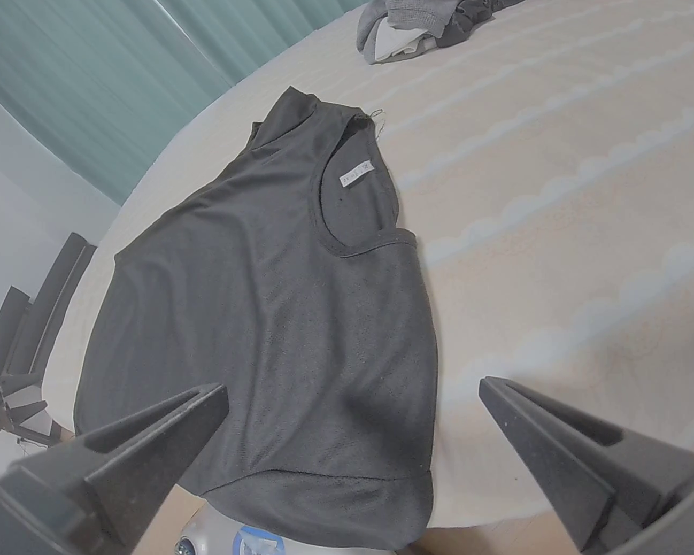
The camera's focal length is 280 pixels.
From the viewpoint of this photo, the point at (450, 124) is 21 cm away.
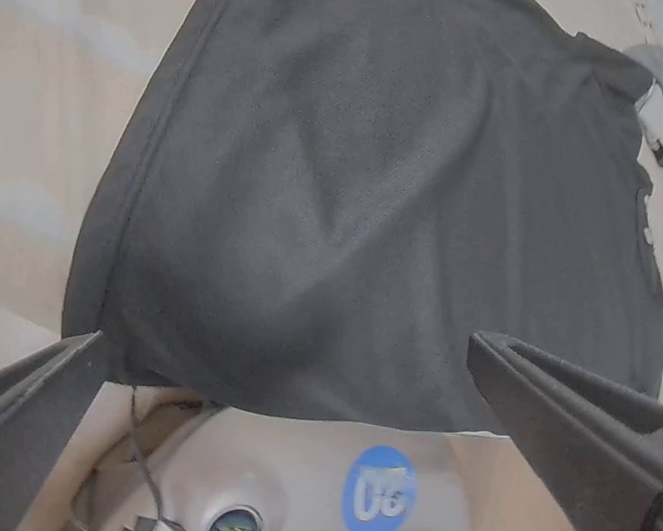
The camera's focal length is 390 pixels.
From the viewpoint of this photo, the point at (157, 20) is 14 cm away.
